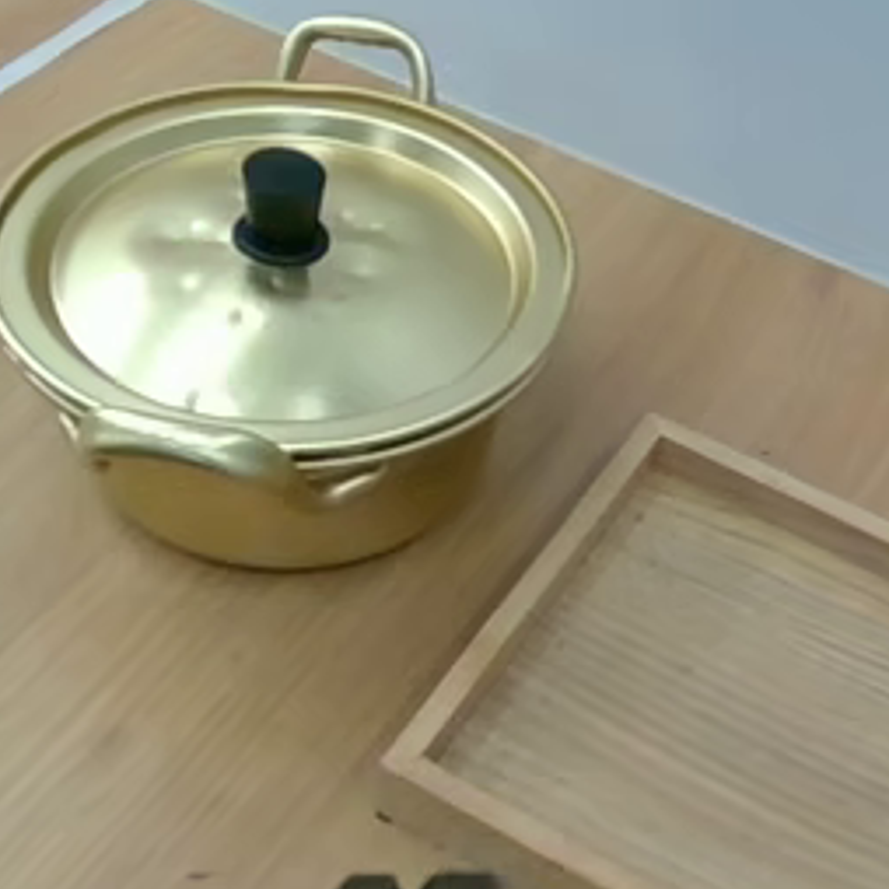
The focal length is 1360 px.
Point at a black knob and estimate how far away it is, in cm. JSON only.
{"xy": [278, 229], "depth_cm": 38.1}
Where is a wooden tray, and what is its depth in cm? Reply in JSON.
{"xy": [761, 736], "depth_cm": 38.7}
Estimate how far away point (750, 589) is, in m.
0.42
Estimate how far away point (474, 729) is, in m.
0.38
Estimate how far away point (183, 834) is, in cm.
35.4
